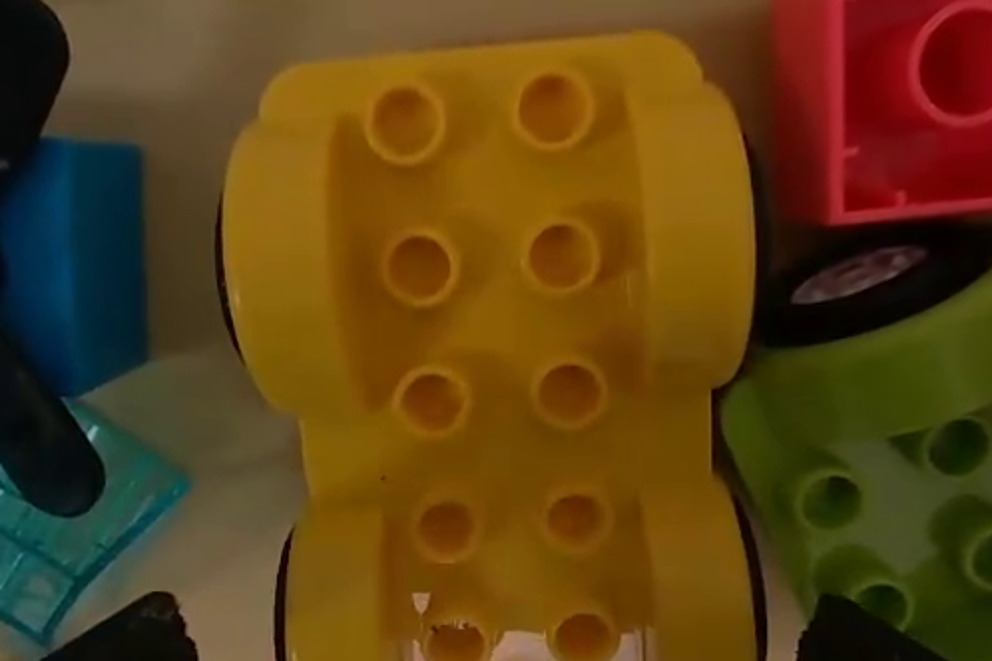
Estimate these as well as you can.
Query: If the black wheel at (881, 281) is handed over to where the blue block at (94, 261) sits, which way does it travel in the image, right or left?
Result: Left.
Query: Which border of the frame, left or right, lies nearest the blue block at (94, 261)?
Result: Left.
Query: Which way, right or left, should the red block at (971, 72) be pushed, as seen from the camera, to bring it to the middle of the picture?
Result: Left.
